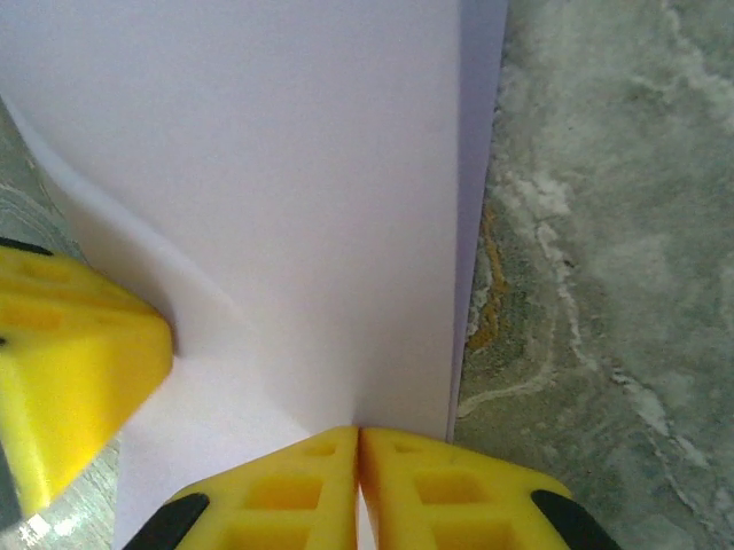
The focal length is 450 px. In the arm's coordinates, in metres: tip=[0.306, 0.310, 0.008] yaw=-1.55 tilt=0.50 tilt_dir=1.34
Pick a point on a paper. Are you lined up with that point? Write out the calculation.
Paper: pixel (268, 166)
Where the gripper would land: (373, 444)
Offset right in the image ≈ -0.017 m
Offset up in the image ≈ 0.056 m
Image right, in the arm's axes = (cos(yaw), sin(yaw)) = (cos(-1.55), sin(-1.55)) = (0.021, -1.000)
Image up, in the arm's axes = (-sin(yaw), cos(yaw)) = (1.000, 0.021)
Move = offset right × image right + offset up × image up = -0.017 × (0.021, -1.000) + 0.056 × (1.000, 0.021) = (0.056, 0.018) m
Goal = tip + move = (0.306, 0.310) + (0.056, 0.018) = (0.362, 0.328) m
Length of the move = √(0.056² + 0.018²) = 0.059 m
Lined up (within 0.02 m)? 0.059 ≥ 0.02, so no
